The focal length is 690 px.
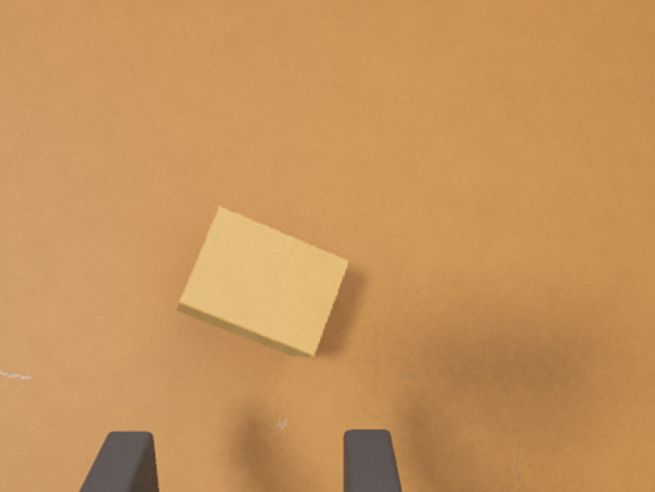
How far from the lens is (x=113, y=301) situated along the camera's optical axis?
0.695 ft

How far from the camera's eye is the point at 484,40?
0.257 meters

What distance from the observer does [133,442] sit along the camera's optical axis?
5.26 inches

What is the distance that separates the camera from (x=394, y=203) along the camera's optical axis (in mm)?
239

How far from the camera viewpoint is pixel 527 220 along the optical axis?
0.820ft

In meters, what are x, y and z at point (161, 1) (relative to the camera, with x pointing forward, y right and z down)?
(0.231, -0.055, -0.081)

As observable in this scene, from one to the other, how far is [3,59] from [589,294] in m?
0.213

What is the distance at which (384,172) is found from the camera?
0.240 m

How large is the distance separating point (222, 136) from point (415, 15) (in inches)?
3.31

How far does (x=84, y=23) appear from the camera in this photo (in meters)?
0.224

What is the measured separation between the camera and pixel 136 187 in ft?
0.719

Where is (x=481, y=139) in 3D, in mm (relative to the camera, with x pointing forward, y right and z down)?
(250, 55, -38)

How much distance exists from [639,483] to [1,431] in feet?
0.703
